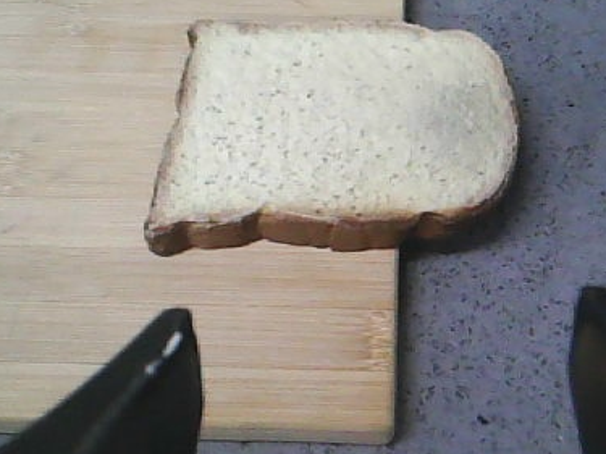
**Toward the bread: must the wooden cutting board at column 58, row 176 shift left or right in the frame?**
right

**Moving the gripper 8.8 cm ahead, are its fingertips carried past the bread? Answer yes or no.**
no

